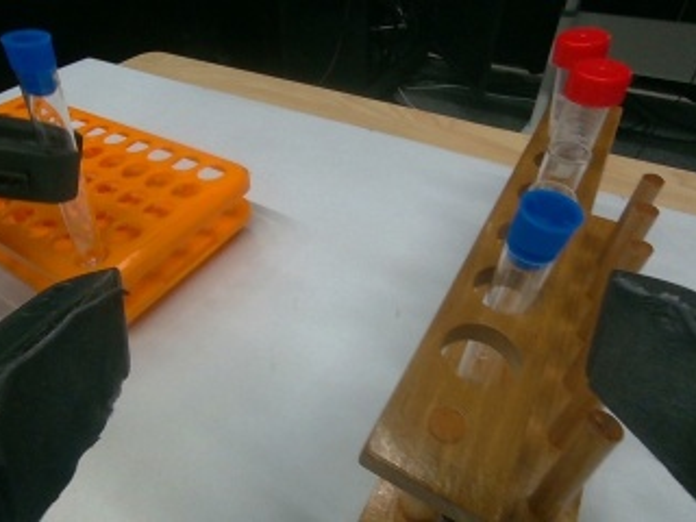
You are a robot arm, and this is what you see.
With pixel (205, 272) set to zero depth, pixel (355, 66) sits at 1.29 m.
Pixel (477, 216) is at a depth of 0.33 m.
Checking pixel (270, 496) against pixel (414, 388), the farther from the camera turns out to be pixel (270, 496).
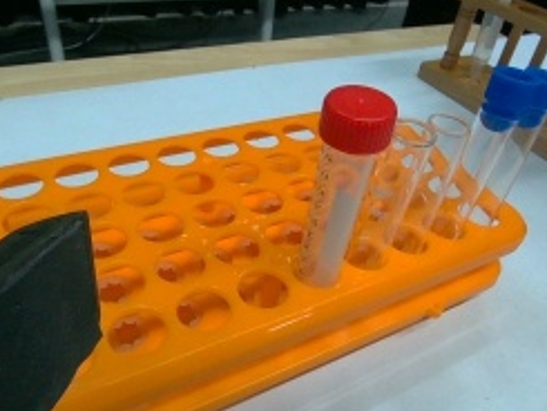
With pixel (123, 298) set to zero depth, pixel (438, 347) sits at 0.05 m.
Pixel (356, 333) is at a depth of 0.19 m.
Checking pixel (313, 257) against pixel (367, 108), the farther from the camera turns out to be pixel (313, 257).
